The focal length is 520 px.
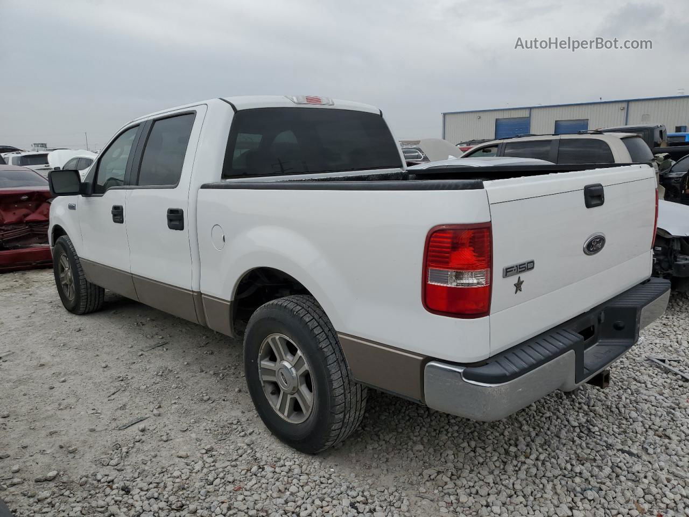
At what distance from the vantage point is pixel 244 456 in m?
2.82

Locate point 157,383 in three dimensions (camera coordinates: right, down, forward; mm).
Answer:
(-1339, 899, 3740)

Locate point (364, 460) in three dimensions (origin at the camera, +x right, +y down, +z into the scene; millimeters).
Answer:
(107, 1071, 2760)

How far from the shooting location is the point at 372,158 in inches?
160

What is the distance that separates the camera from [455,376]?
2014 millimetres

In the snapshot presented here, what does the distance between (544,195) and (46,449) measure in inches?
117

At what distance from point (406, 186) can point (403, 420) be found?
1.66 meters

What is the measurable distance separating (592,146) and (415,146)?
1853cm

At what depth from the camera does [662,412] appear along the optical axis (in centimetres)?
315

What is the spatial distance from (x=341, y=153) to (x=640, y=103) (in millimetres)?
39050

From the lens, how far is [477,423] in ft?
10.1

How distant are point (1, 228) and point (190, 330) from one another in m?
4.53

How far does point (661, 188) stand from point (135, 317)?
26.1ft

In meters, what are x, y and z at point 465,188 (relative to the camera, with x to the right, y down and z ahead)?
(0.44, -0.26, 1.92)

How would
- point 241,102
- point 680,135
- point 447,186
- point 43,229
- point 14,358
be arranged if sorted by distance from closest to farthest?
point 447,186 < point 241,102 < point 14,358 < point 43,229 < point 680,135

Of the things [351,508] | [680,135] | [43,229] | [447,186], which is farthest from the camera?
[680,135]

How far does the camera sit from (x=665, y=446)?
281 cm

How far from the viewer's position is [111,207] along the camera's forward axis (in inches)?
162

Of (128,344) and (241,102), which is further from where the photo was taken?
(128,344)

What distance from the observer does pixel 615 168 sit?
8.74ft

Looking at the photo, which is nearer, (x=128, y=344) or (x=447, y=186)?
(x=447, y=186)

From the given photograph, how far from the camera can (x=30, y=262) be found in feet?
24.7

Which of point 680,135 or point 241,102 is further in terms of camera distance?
point 680,135
